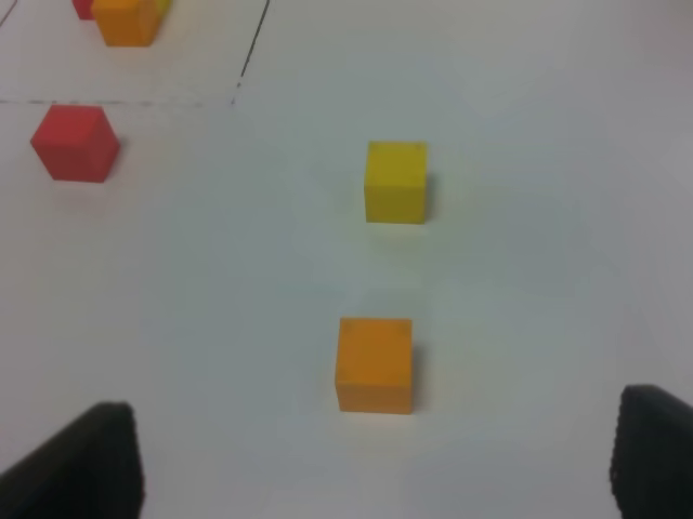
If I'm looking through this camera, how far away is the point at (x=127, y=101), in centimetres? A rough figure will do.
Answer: 55
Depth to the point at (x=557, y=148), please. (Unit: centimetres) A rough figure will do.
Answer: 48
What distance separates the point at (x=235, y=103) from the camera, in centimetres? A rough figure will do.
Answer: 54
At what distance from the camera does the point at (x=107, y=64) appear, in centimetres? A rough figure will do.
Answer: 59
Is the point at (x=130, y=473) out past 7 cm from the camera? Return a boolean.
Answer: True
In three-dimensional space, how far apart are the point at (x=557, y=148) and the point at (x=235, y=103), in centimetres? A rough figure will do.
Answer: 26
